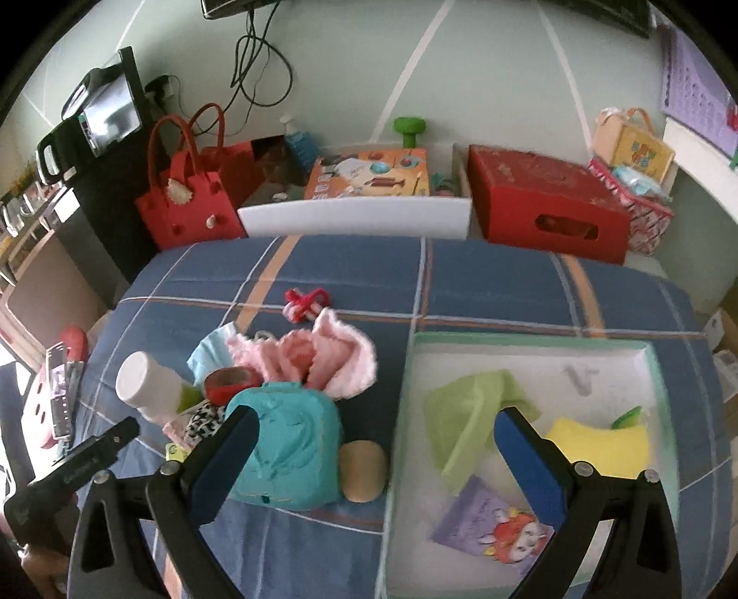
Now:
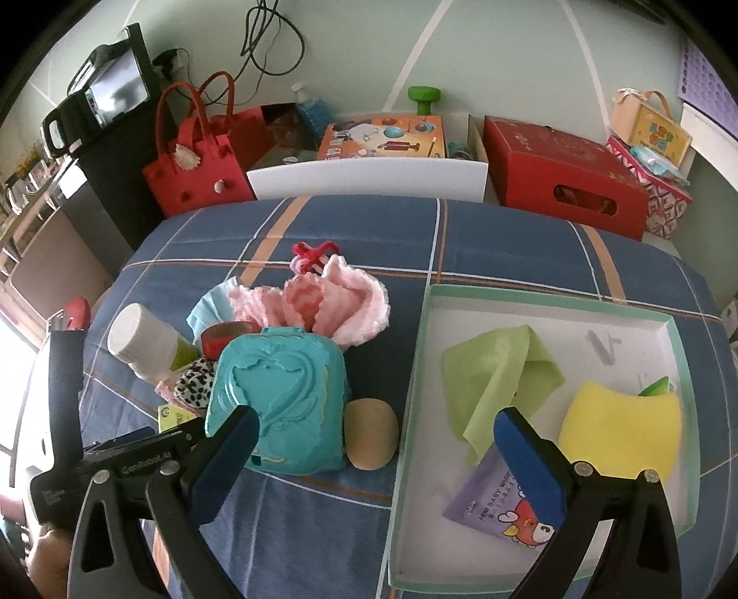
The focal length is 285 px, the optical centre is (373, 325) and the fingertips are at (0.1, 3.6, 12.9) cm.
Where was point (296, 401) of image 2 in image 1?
[298, 450]
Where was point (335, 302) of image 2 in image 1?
[326, 355]
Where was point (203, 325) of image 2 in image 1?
[204, 369]
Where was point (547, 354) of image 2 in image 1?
[522, 393]
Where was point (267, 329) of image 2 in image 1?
[267, 384]
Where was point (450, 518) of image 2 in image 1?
[436, 541]
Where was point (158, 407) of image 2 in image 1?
[166, 445]
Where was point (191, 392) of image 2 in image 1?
[201, 439]
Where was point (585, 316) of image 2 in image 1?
[563, 351]
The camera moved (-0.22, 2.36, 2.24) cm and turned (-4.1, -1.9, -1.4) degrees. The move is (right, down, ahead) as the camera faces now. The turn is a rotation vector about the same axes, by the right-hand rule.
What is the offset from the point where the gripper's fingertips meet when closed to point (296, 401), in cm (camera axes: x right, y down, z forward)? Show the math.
Same point in image 1: (298, 450)
Lens distortion: too large to triangulate
Depth by eye ≈ 13.8 cm
Right of the camera ≈ -3.9 cm
Down from the camera ≈ 3.9 cm
Offset = (right, down, depth) - fingertips = (-3.9, 3.9, 13.8) - (0.1, 3.6, 12.9) = (-4.0, 0.3, 0.9) cm
Would the fingertips close on that exact spot? maybe
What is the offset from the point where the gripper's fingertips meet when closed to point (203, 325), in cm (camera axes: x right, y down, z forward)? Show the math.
Same point in image 1: (204, 369)
Lens distortion: too large to triangulate
Depth by eye ≈ 25.2 cm
Right of the camera ≈ -17.3 cm
Down from the camera ≈ 0.0 cm
Offset = (right, down, depth) - fingertips = (-17.3, 0.0, 25.2) - (0.1, 3.6, 12.9) = (-17.4, -3.6, 12.3) cm
Would the fingertips close on that exact spot? no
